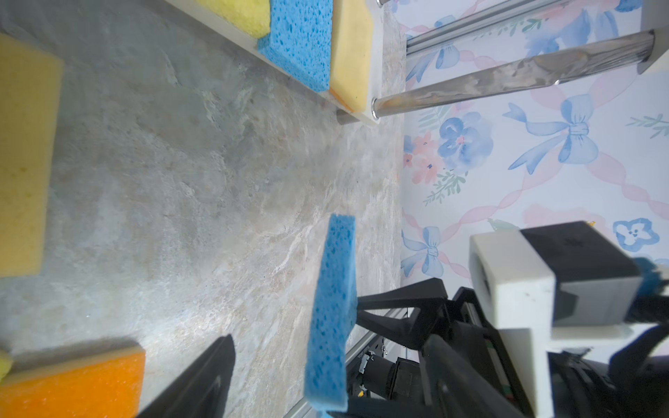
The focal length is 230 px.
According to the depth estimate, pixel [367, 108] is 346 millimeters from the camera.
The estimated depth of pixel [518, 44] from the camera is 582 millimeters.
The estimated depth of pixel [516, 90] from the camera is 267 millimeters.
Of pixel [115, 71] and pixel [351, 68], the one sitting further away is pixel [351, 68].
